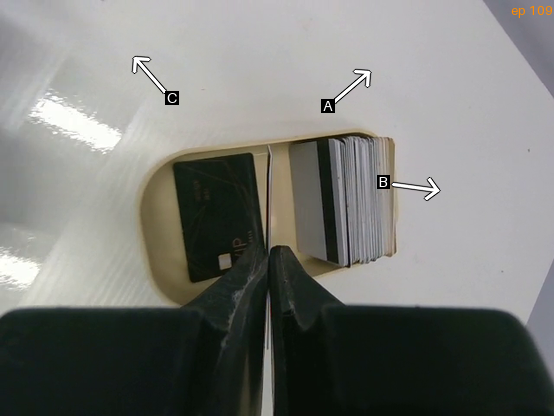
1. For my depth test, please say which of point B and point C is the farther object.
Point B
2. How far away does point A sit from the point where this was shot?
~291 mm
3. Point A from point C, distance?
~185 mm
